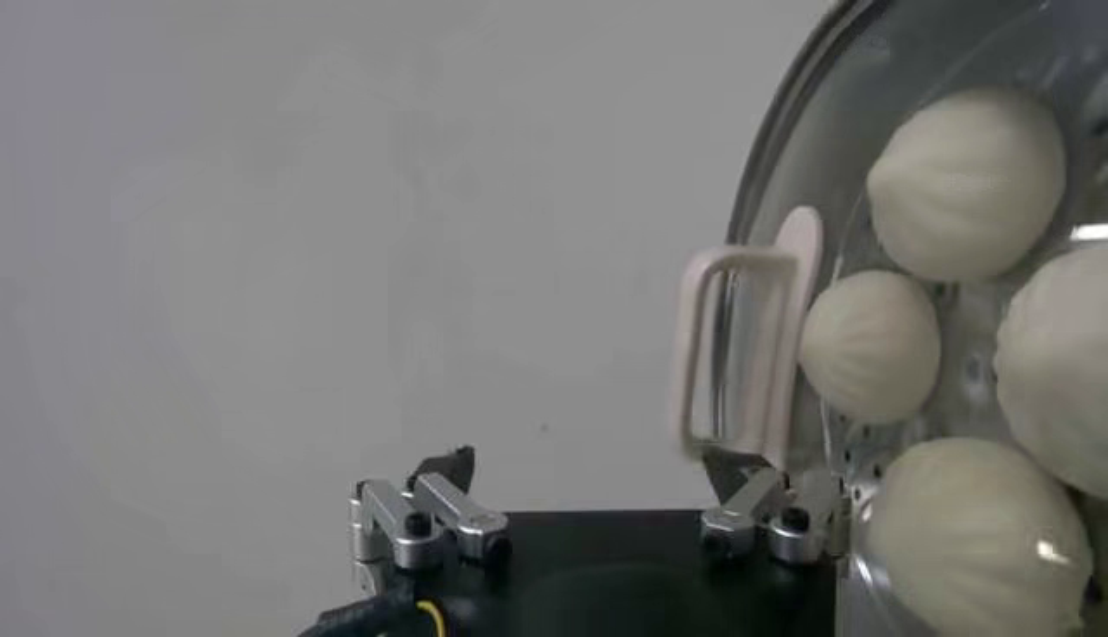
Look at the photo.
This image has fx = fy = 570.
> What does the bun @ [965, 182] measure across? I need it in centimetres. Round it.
7 centimetres.
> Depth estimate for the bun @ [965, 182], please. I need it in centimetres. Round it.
21 centimetres.
